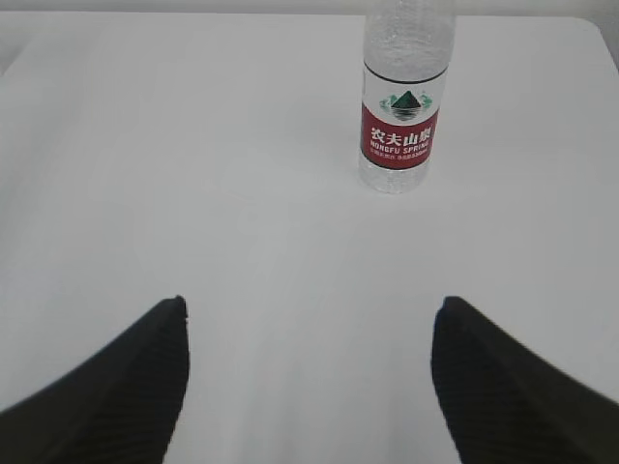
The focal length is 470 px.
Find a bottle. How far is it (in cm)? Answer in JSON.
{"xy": [409, 33], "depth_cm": 32.1}
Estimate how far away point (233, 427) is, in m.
0.318
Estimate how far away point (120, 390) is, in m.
0.080
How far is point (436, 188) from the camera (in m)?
0.440
